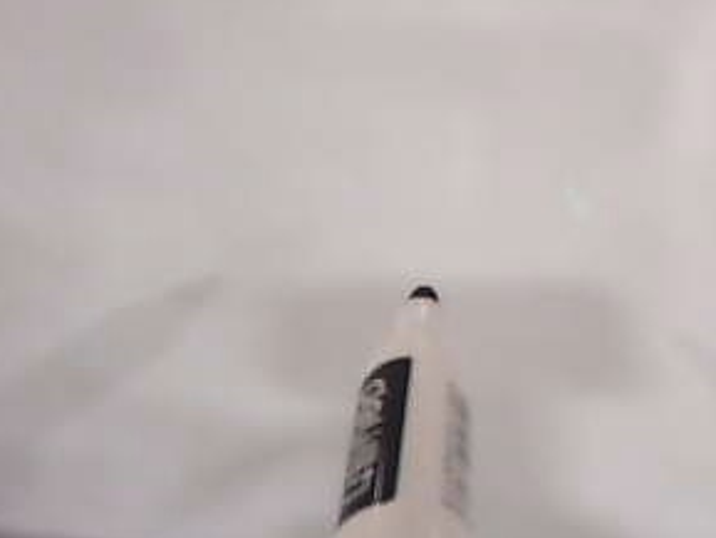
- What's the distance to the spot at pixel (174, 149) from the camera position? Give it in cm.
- 24.6 cm
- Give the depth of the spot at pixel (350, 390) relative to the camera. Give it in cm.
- 26.8 cm
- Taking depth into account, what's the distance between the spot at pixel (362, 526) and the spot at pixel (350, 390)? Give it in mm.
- 152 mm
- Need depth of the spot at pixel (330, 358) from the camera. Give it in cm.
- 26.5 cm
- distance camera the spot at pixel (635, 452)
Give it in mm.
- 264 mm
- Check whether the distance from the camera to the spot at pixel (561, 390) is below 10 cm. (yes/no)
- No
